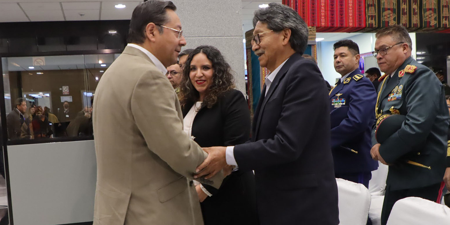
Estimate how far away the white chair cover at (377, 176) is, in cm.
331.6
